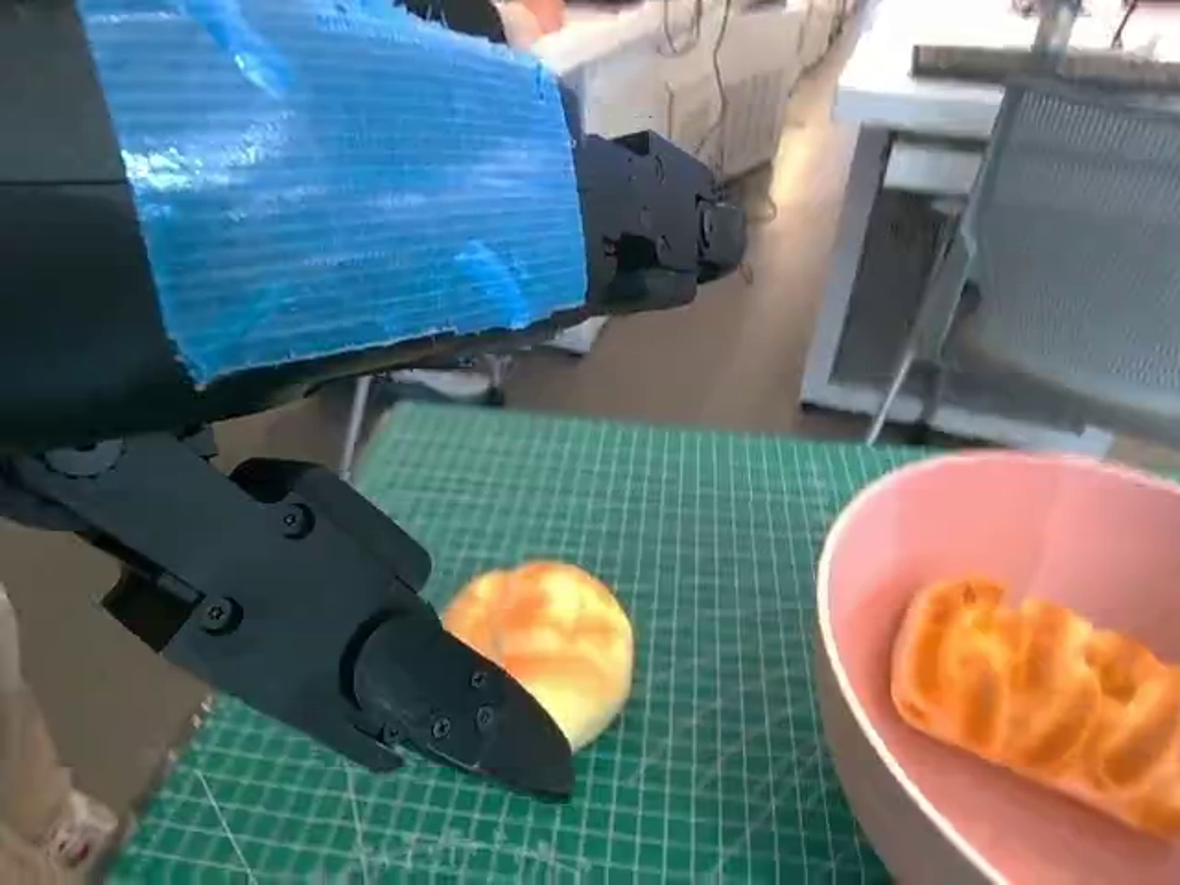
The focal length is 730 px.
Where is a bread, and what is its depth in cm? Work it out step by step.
Location: (1059, 699)
Endpoints: (1020, 774), (1088, 622)
Span in the image = √((1088 − 1020)² + (774 − 622)²) = 167 px
True span ≈ 5.6 cm
Distance = focal length × true span ÷ span in the image = 730 × 5.6 ÷ 167 = 24.5 cm
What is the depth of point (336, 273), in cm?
6.3
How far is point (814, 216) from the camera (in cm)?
238.7
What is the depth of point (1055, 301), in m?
0.941
